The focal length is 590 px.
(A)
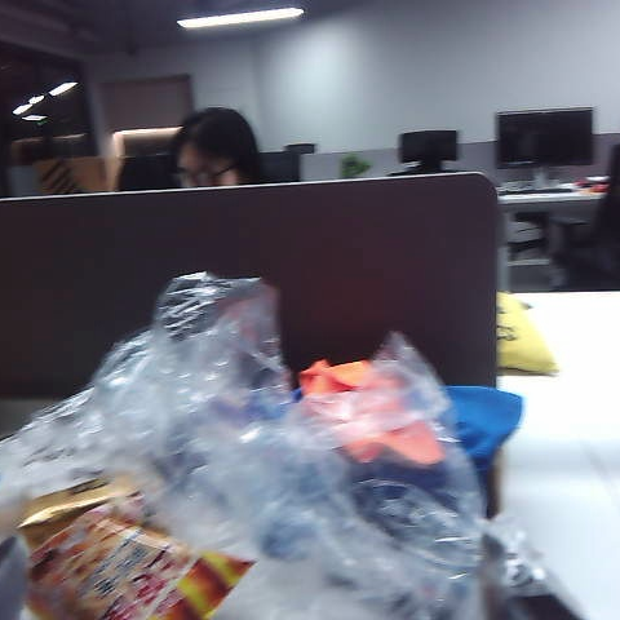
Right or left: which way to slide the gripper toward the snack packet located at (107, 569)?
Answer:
Left
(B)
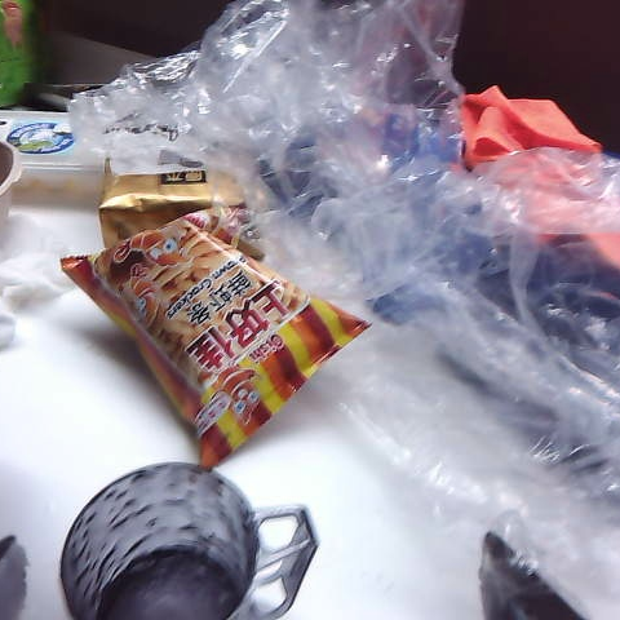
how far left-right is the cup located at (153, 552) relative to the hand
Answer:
Left by 72 millimetres
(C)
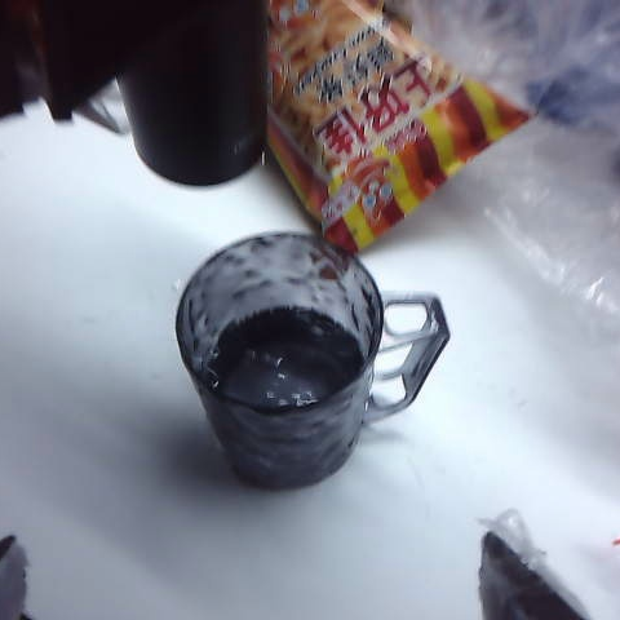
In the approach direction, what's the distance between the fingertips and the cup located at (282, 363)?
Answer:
177 millimetres
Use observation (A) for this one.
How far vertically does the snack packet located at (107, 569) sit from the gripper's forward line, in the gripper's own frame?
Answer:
Down by 340 millimetres
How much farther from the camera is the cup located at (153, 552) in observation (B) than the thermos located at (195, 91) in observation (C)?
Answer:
79 millimetres
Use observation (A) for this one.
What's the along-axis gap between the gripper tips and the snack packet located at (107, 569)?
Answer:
226 millimetres
